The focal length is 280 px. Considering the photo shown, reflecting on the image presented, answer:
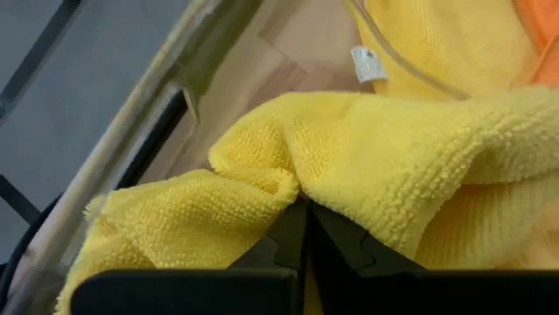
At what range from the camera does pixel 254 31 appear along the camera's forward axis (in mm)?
185

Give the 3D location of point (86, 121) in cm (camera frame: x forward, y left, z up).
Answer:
(111.5, 77.6, 15.5)

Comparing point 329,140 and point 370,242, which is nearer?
point 370,242

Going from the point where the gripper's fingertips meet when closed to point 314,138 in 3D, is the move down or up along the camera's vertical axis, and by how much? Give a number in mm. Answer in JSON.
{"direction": "up", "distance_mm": 27}

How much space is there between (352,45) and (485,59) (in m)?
0.075

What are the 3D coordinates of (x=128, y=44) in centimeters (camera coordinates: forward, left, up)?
(110.1, 60.2, 45.5)

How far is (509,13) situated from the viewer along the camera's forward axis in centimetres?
16.1

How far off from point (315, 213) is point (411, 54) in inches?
4.75

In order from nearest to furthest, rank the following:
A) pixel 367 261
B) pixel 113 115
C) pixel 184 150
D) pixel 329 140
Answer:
pixel 367 261 → pixel 329 140 → pixel 184 150 → pixel 113 115

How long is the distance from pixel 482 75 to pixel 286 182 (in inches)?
5.37

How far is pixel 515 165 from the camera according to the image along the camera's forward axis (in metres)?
0.084

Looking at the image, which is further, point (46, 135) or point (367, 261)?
point (46, 135)

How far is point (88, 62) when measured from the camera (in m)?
1.125

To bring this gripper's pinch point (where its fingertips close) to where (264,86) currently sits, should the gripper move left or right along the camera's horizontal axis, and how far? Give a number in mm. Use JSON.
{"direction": "left", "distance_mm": 22}

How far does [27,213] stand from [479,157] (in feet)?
5.035

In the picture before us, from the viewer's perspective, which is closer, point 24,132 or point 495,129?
point 495,129

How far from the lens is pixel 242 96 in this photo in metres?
0.185

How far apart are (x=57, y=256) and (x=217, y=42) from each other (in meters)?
0.183

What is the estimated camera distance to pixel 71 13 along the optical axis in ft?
3.759

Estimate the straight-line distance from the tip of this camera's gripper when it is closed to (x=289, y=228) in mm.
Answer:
33

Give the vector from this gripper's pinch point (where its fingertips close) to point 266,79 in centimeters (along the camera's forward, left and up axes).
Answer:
(7.3, 2.0, 7.1)

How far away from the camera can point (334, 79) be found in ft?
0.579

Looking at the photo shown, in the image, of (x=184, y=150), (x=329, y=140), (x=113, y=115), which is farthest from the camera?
(x=113, y=115)

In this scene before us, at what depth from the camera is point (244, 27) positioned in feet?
0.608

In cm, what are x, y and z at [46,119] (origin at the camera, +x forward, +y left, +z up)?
(114.3, 96.1, 16.6)

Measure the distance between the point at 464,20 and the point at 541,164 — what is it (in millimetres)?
118

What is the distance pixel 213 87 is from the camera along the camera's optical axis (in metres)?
0.188
